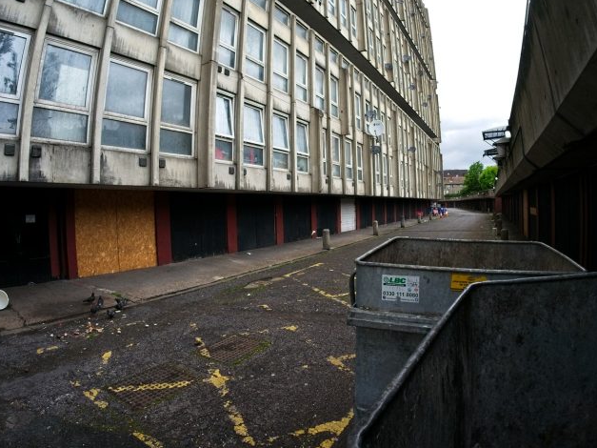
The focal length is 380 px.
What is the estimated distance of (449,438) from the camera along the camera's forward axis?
1.58m

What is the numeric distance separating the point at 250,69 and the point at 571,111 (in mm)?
13076

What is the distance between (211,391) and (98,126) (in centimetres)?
784

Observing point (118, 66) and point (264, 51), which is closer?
point (118, 66)

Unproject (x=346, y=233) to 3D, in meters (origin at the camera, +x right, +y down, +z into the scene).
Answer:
(3.40, 0.56, 26.36)

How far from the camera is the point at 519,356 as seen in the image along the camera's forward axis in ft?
6.08

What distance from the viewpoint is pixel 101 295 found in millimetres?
8933

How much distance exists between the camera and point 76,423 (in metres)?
3.93

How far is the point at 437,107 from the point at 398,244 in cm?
6193

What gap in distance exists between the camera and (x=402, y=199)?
41.1m

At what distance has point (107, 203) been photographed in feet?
38.3

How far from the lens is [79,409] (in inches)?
165

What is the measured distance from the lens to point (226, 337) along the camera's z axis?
602 cm

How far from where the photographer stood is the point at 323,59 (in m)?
20.4

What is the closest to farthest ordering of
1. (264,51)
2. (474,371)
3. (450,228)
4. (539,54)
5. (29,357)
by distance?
(474,371)
(539,54)
(29,357)
(264,51)
(450,228)

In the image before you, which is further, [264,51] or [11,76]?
[264,51]

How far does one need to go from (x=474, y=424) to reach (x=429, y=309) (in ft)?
3.07

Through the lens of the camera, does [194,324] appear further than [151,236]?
No

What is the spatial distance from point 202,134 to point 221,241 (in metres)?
4.58

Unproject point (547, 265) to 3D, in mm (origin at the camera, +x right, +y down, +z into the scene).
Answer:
(2514, 411, 3658)

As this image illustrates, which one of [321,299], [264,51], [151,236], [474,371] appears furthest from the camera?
[264,51]

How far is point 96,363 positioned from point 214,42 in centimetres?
1059

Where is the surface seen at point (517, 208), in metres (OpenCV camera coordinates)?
(13.81, -1.01, 22.83)
